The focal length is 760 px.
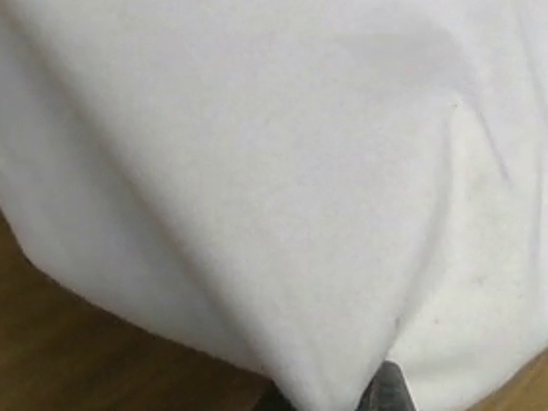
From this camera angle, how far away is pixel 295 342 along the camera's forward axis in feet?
0.38

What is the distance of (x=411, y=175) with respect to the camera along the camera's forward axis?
0.16 metres

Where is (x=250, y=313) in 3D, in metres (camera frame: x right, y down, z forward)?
(-0.003, 0.016, 0.115)

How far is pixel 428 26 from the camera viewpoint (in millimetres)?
169

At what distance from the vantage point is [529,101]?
0.587ft

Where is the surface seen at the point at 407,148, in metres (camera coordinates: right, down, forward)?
(0.029, -0.012, 0.165)

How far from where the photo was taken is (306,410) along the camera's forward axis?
0.11 m

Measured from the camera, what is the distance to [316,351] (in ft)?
0.39

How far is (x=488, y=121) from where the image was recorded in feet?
0.57

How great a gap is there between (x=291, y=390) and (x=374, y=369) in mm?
17

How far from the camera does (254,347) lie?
0.12 m

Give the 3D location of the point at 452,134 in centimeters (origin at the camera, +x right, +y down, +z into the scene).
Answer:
(4.0, -1.6, 17.0)

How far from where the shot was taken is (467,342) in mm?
156

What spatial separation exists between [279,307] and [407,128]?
65mm
